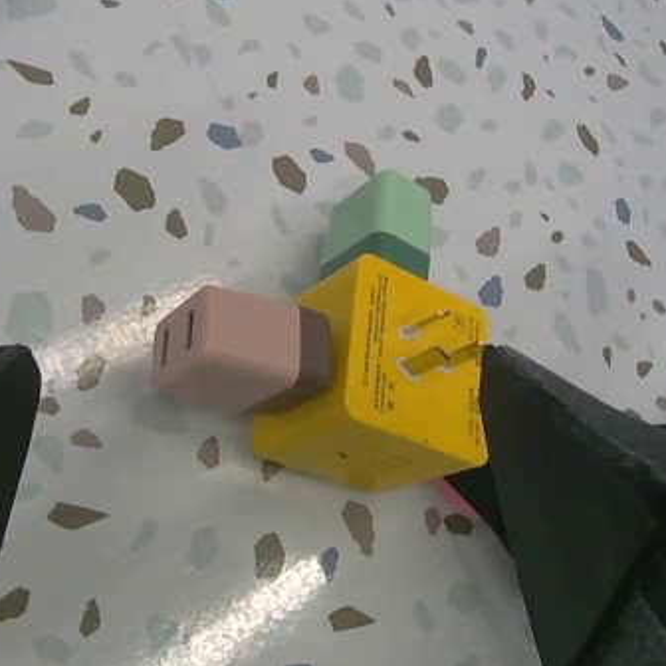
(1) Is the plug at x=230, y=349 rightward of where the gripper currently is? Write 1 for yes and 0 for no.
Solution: 0
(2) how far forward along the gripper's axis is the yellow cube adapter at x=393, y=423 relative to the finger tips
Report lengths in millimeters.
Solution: 34 millimeters
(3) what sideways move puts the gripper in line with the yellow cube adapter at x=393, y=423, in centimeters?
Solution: 3.8 centimeters right
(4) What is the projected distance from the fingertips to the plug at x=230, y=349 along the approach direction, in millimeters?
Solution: 46 millimeters
